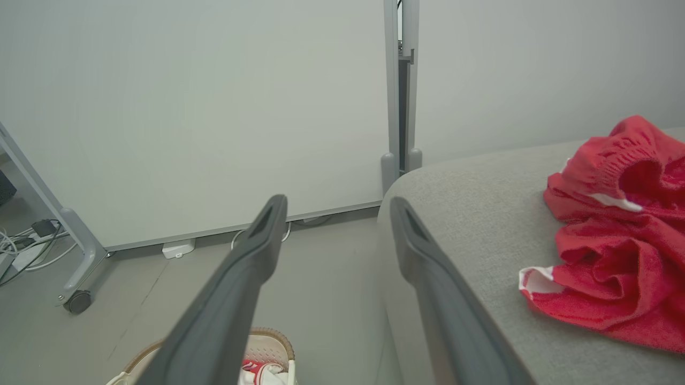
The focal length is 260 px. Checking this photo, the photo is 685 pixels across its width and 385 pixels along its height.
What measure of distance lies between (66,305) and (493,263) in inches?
40.52

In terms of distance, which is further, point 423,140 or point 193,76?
point 423,140

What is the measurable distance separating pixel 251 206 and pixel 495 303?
0.703 m

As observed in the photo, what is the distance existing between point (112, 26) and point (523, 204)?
81.2cm

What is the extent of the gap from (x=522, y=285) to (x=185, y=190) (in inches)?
31.53

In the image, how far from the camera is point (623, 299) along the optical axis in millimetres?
177

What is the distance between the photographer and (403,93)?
67.2 cm

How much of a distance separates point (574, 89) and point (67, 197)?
4.767 ft

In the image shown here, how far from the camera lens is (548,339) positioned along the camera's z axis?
0.192m

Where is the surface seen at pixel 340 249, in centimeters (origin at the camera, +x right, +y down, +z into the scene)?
(0.0, 18.0, 79.9)

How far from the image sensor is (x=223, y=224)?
32.35 inches

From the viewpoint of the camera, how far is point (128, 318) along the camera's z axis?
2.209ft

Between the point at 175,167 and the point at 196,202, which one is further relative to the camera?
the point at 196,202

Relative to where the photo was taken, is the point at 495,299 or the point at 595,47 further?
the point at 595,47

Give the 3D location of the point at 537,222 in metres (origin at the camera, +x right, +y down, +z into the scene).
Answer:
(0.218, 0.036, 0.284)

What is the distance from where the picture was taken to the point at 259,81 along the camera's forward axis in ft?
2.011

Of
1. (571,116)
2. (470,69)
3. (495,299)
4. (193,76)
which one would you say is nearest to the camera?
(495,299)

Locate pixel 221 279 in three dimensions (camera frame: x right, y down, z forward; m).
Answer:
(-0.032, 0.024, 0.071)

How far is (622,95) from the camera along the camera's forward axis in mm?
707

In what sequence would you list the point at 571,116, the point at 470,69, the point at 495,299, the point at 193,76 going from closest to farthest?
1. the point at 495,299
2. the point at 193,76
3. the point at 470,69
4. the point at 571,116

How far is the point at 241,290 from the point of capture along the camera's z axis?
0.069 m

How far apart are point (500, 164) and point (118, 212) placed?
38.65 inches

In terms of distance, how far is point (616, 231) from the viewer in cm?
20.3
